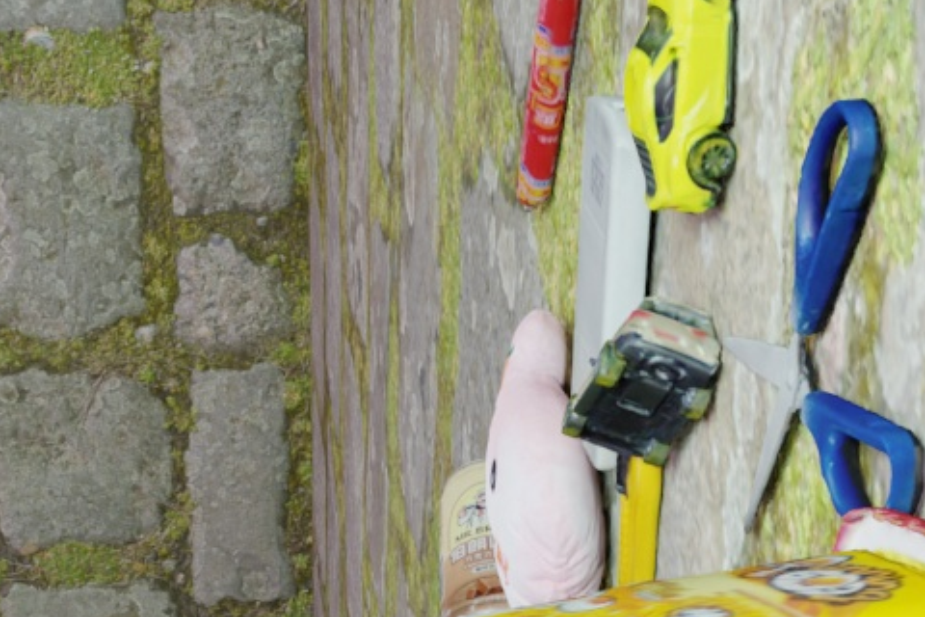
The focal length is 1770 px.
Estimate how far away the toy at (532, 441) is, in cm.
82.8
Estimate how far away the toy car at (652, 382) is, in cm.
65.0
